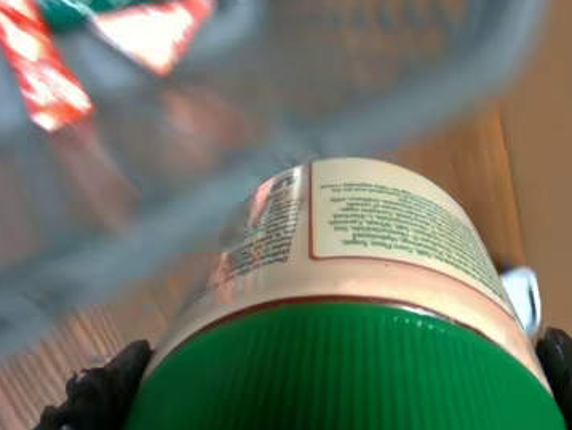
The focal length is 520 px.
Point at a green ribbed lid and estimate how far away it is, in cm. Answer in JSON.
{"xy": [320, 384], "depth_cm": 6.1}
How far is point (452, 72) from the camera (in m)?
0.243
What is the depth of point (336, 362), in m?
0.063
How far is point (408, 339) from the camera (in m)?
0.067
